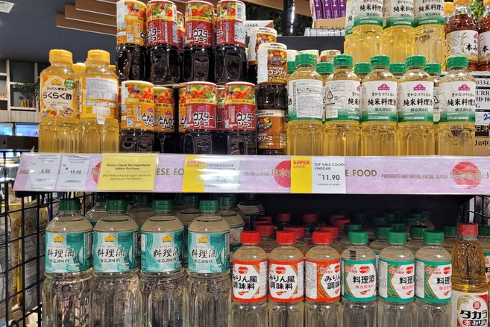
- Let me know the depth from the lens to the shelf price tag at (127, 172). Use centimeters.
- 85.2 cm.
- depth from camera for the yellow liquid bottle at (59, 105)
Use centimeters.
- 96.9 cm.
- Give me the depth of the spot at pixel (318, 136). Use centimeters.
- 102.0 cm.
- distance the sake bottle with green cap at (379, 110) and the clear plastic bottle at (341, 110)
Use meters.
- 0.073 m.
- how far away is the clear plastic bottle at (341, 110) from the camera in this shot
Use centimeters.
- 95.9 cm.
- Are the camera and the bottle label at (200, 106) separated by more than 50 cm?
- Yep.
